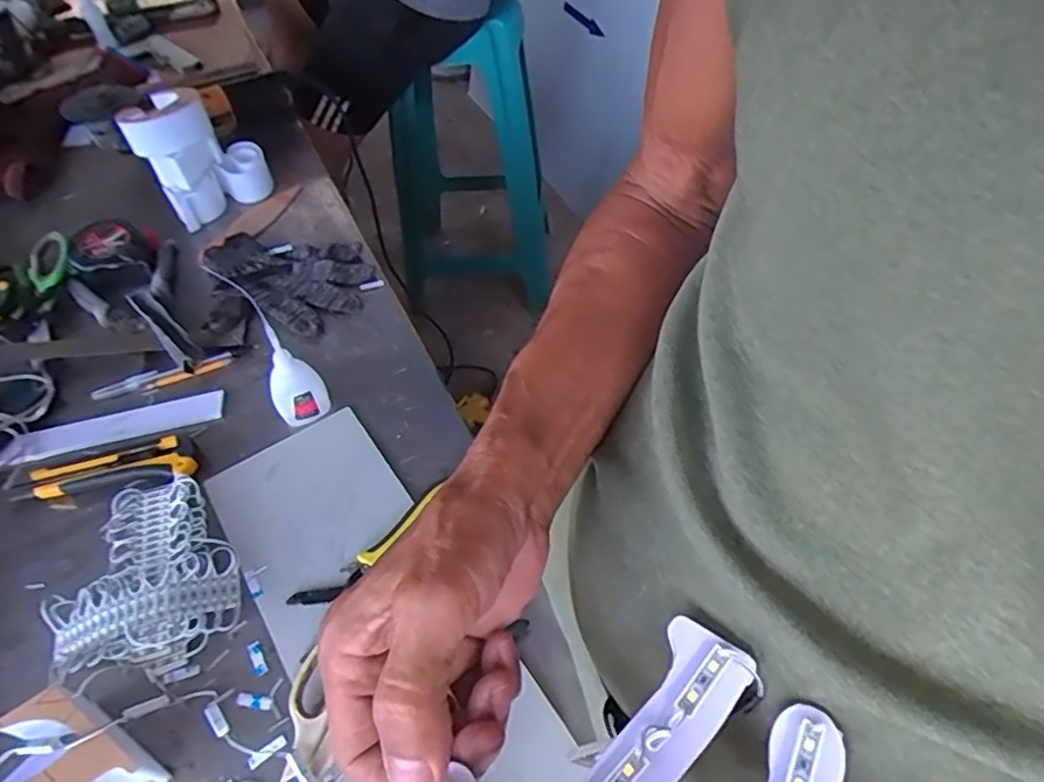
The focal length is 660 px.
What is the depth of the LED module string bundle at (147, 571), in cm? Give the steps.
Endpoints: (157, 485), (157, 676)
Physical span ≈ 14.5 cm
Span in the image = 676 - 485 = 191 px
Depth = focal length * physical span / span in the image = 660 * 14.5 / 191 = 50.1 cm
